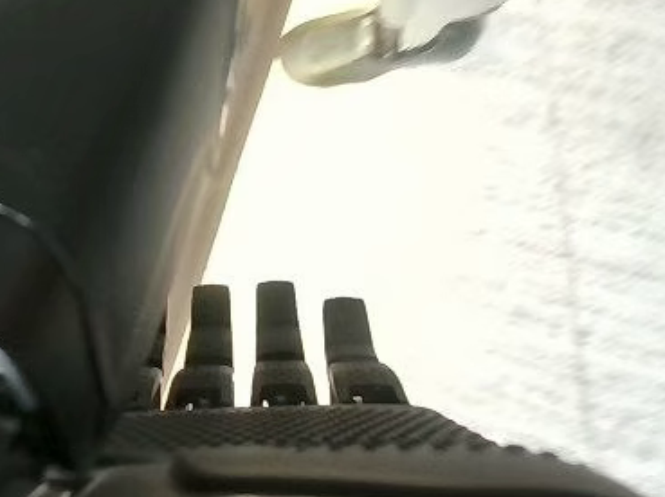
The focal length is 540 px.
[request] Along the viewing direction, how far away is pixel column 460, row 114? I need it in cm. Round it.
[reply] 64 cm
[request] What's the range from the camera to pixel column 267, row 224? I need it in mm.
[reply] 685 mm
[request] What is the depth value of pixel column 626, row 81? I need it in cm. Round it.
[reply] 63 cm
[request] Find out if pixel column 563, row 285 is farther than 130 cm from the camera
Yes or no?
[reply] no
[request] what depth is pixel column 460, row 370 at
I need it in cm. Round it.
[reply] 70 cm
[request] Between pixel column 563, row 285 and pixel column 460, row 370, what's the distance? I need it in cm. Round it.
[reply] 14 cm
